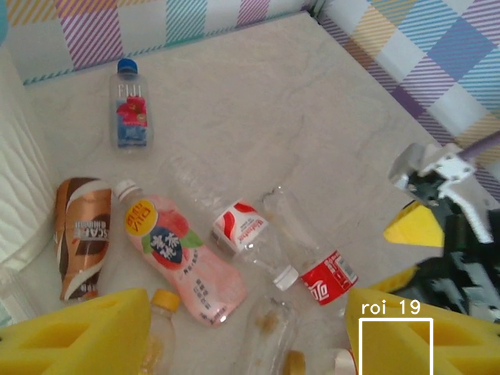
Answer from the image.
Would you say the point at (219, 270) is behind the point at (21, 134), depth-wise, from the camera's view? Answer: Yes.
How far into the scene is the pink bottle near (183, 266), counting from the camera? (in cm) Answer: 34.4 cm.
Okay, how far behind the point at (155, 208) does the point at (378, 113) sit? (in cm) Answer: 28.2 cm.
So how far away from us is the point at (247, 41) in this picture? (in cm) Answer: 64.0 cm.
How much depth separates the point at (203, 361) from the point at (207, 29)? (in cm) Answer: 27.8 cm.
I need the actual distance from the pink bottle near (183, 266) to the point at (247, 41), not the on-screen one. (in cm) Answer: 49.9 cm.
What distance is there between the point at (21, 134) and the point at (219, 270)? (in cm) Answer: 22.9 cm.
